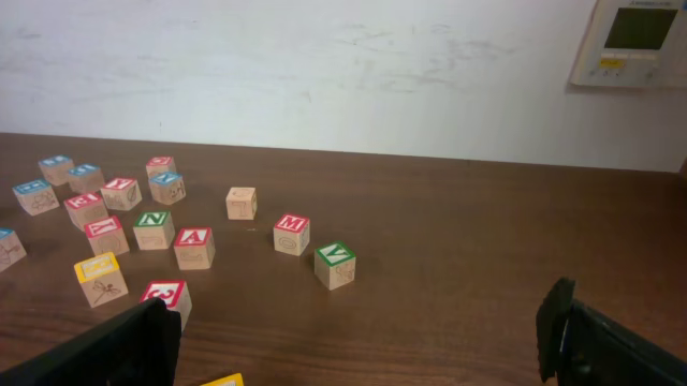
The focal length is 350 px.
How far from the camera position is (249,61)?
1.868 ft

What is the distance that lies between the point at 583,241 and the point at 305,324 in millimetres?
357

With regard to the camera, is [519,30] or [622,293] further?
[519,30]

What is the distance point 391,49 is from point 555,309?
1.750 ft

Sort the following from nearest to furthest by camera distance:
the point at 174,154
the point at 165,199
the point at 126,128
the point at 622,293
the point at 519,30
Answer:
the point at 622,293 → the point at 165,199 → the point at 519,30 → the point at 174,154 → the point at 126,128

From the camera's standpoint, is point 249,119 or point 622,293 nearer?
point 622,293

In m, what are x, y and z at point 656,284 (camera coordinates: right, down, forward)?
(0.334, 0.098, 0.365)

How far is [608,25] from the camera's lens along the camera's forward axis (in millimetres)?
517

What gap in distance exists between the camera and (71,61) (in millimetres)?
580

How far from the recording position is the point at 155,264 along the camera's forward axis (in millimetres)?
357

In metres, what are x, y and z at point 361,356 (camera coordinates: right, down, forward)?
(0.016, 0.130, 0.275)

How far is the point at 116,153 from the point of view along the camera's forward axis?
59.1 centimetres

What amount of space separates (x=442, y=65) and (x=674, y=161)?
1.538 ft

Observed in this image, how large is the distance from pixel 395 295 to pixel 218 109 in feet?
1.498

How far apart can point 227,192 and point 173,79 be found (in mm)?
249

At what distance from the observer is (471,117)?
601 mm

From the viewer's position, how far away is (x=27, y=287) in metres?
0.322

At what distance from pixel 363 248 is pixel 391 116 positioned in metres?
0.294

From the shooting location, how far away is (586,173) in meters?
0.610

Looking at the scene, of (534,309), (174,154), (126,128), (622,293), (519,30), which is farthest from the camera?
(126,128)

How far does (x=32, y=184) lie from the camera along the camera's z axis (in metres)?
0.425

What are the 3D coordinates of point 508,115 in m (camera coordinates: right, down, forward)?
(0.289, -0.133, 0.596)

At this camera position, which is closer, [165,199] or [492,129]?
[165,199]
